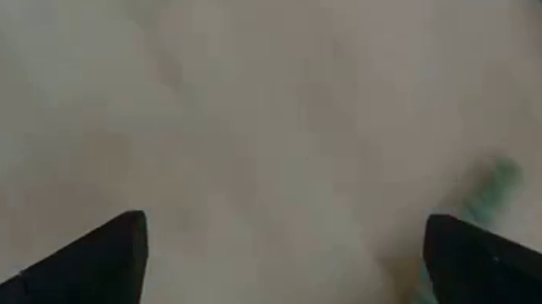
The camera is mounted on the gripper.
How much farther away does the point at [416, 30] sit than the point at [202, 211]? 40 mm
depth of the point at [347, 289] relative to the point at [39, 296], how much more 175 mm
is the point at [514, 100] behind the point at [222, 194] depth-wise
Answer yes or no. yes
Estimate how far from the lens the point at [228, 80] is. 221 mm
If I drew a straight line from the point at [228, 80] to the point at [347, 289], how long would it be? 111 mm
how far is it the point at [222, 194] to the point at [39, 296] 154 mm
